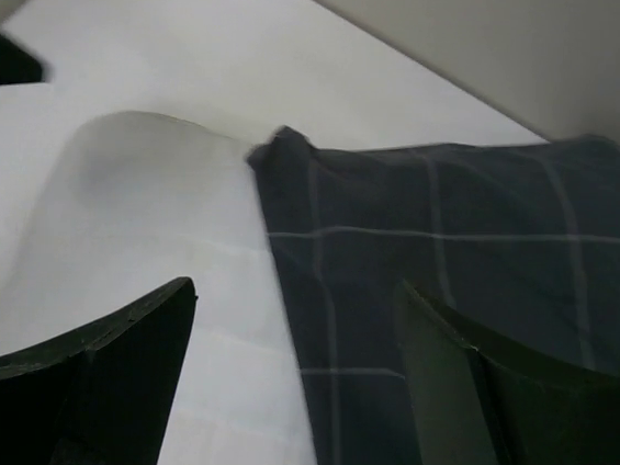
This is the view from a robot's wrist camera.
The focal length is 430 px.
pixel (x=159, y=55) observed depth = 20.3 in.
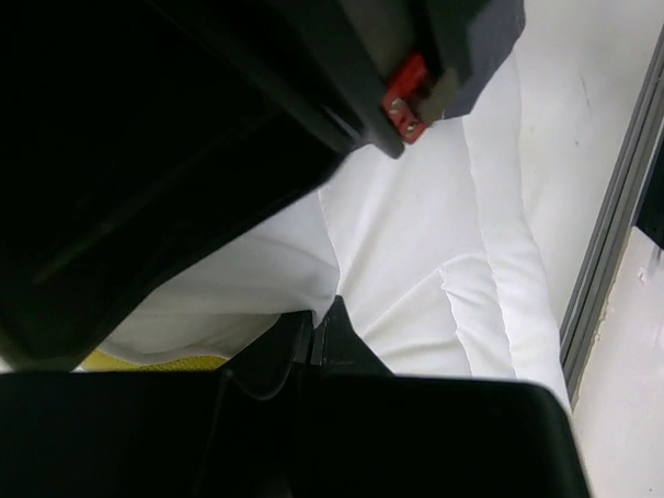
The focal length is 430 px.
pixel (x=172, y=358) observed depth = 5.6 in.
